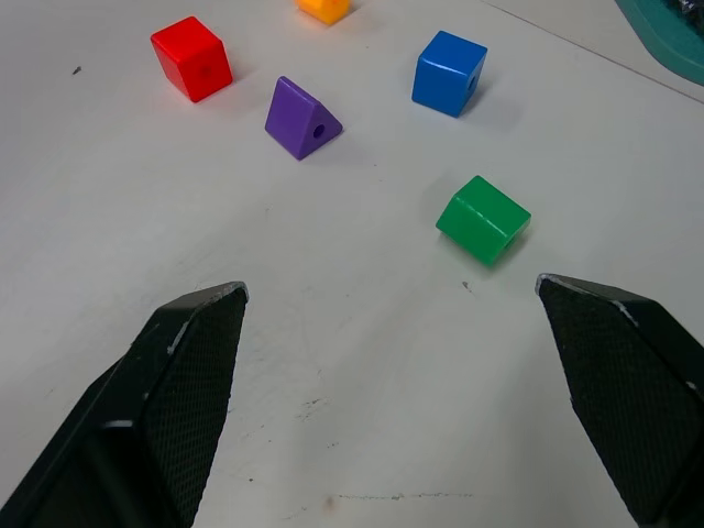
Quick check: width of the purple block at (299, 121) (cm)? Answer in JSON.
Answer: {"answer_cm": 3.4}
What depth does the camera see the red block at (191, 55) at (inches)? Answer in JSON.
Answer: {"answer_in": 8.9}
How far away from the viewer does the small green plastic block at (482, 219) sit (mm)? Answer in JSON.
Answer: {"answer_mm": 181}
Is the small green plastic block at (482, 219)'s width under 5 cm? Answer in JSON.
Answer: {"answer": true}
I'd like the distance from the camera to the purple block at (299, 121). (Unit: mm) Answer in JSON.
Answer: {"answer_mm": 215}
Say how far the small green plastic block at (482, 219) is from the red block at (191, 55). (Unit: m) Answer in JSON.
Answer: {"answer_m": 0.173}
